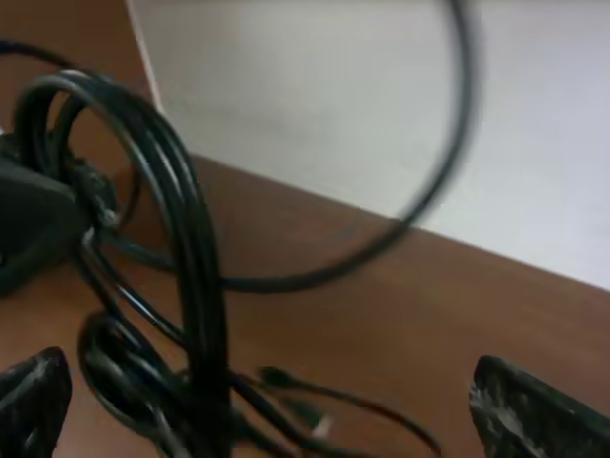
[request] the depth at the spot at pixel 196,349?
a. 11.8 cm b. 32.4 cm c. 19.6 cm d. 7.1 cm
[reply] a
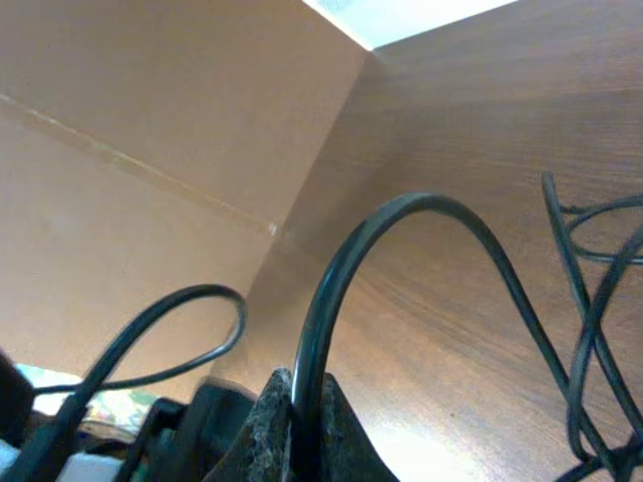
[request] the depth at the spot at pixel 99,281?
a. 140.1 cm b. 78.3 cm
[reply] b
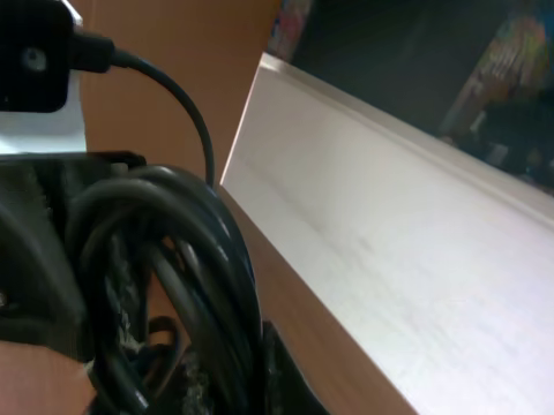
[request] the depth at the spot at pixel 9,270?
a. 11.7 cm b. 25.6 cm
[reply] a
